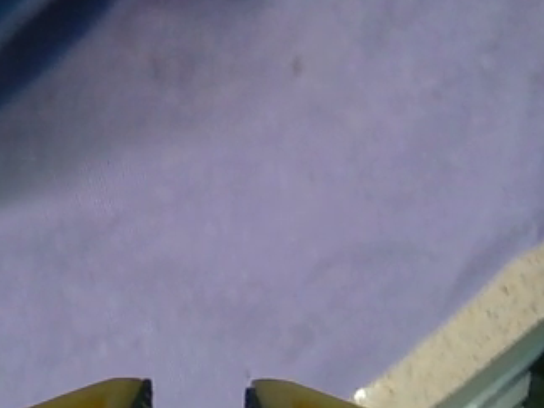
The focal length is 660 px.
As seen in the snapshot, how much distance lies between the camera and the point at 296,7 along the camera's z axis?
14.6 centimetres

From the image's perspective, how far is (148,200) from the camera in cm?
14.5

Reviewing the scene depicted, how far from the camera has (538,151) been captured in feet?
0.810

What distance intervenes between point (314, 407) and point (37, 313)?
0.081 meters

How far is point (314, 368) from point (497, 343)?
12.4cm

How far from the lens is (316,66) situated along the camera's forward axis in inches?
6.25

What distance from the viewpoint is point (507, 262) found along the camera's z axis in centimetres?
27.6

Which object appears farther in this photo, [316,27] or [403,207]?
[403,207]

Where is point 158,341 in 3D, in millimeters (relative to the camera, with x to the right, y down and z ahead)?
(-30, 36, 169)

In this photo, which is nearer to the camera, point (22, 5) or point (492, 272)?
point (22, 5)

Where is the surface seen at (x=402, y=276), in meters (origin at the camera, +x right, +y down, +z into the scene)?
(0.043, 0.024, 0.230)

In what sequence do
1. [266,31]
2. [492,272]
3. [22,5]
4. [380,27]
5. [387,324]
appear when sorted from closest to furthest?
[22,5], [266,31], [380,27], [387,324], [492,272]

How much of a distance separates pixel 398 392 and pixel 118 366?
0.145 metres

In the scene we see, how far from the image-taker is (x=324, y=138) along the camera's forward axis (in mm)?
173

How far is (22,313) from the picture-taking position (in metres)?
0.138

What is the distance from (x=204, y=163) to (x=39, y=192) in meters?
0.040

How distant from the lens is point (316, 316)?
0.687 ft

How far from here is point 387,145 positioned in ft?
0.625

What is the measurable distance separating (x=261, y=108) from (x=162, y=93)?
2.8 centimetres

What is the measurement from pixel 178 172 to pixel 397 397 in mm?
168

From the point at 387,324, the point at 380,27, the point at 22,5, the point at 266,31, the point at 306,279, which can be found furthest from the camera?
the point at 387,324

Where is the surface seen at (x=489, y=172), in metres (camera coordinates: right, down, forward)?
(0.073, -0.011, 0.234)

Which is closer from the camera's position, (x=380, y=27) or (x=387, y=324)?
(x=380, y=27)
